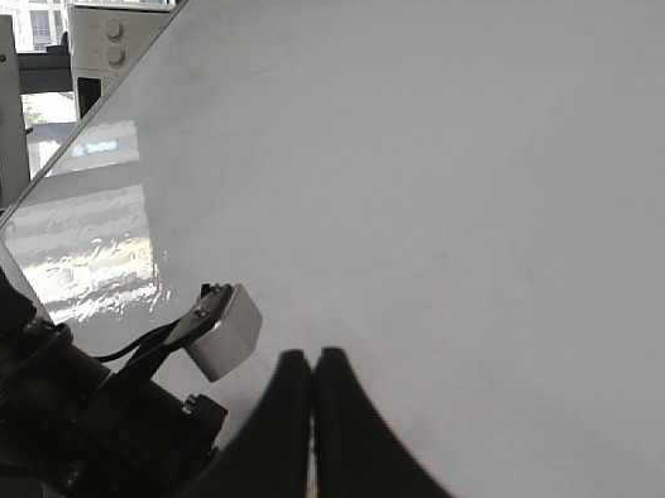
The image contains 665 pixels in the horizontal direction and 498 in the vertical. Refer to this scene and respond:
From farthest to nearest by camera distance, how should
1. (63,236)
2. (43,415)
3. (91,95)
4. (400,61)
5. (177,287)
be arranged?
(91,95) → (63,236) → (177,287) → (400,61) → (43,415)

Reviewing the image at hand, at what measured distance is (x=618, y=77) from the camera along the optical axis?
380mm

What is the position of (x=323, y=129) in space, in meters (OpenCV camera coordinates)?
(-0.008, -0.104, 0.535)

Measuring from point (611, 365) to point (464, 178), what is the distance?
0.156 meters

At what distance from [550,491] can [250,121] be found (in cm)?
43.3

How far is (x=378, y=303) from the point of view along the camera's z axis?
411 mm

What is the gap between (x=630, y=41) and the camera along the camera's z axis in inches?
15.20

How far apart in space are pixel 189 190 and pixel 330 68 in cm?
18.6

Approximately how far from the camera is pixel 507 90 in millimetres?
428

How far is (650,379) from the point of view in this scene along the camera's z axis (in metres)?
0.298

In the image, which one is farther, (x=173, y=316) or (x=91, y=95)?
(x=91, y=95)

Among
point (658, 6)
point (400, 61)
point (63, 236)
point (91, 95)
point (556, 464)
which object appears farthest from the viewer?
point (91, 95)

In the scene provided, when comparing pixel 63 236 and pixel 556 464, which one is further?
pixel 63 236

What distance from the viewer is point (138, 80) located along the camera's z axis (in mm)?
826

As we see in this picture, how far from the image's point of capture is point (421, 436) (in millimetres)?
347

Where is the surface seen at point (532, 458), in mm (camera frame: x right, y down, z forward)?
(97, 101, 310)

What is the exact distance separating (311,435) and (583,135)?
343 millimetres

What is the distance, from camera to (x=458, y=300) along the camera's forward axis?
376mm

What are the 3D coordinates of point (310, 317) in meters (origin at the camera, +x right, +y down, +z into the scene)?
(-0.016, 0.049, 0.442)

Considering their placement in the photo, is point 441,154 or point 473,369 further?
point 441,154

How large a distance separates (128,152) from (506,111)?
48.5cm

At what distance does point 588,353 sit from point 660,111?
14.7cm

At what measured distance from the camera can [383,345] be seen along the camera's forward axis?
15.46 inches
